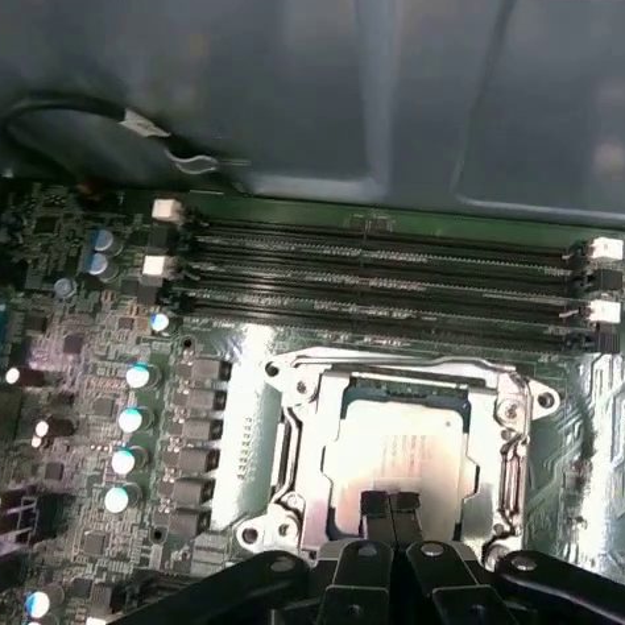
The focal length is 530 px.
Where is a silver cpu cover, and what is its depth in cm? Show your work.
Pixel: (348, 441)
Opposite edges: (275, 448), (525, 467)
Apparent size = sqrt((525 - 275)^2 + (467 - 448)^2) = 251 px
True size ≈ 8.2 cm
Distance from the camera = focal length * true size / apparent size = 530 * 8.2 / 251 = 17.3 cm
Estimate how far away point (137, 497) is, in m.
0.179
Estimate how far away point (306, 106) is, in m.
0.140
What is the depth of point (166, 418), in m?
0.183
